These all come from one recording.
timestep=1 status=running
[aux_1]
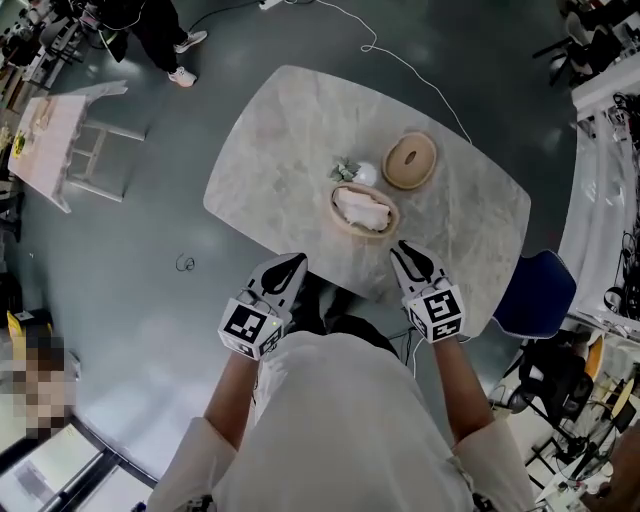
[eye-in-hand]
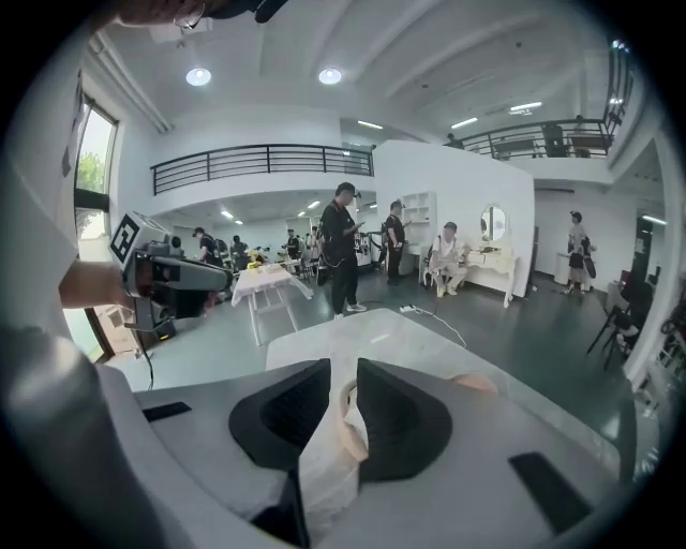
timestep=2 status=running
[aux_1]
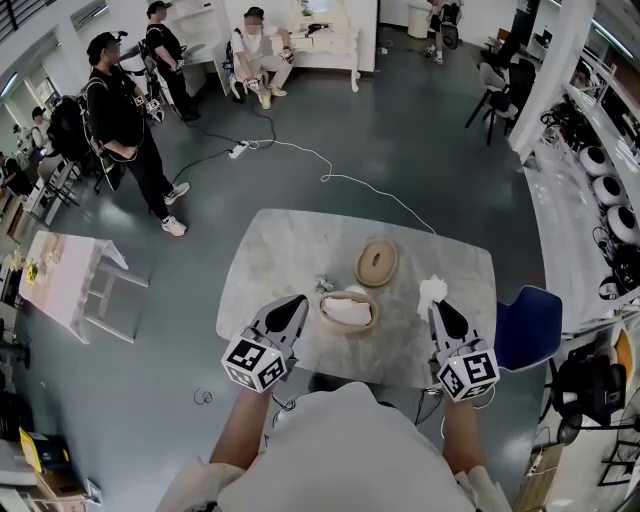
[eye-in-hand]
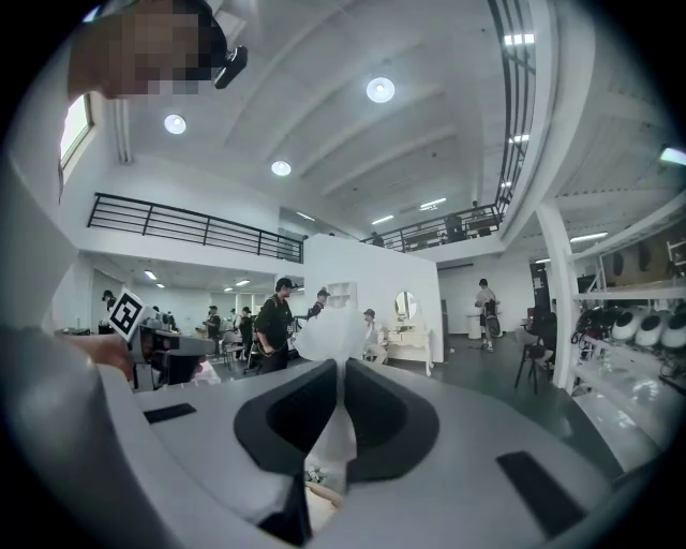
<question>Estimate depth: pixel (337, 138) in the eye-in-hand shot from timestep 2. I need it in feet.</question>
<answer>12.5</answer>
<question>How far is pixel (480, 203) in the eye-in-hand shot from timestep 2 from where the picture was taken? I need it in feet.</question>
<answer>17.1</answer>
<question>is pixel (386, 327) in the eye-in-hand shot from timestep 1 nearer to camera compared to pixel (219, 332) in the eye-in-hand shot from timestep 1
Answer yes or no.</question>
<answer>Yes</answer>
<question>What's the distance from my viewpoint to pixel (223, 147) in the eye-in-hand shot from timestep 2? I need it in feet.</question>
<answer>10.9</answer>
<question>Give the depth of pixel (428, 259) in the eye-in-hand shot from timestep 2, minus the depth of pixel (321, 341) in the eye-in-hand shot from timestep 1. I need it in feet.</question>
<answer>11.7</answer>
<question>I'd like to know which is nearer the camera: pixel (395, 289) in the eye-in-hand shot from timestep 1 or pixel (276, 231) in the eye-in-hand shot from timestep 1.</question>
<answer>pixel (395, 289) in the eye-in-hand shot from timestep 1</answer>
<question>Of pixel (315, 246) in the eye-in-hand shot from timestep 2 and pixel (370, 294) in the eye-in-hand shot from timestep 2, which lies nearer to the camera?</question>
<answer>pixel (370, 294) in the eye-in-hand shot from timestep 2</answer>
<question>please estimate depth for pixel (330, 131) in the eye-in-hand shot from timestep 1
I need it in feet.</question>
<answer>11.9</answer>
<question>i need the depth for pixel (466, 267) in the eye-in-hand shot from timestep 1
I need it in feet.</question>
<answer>8.0</answer>
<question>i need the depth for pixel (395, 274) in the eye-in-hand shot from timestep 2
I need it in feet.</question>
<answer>11.0</answer>
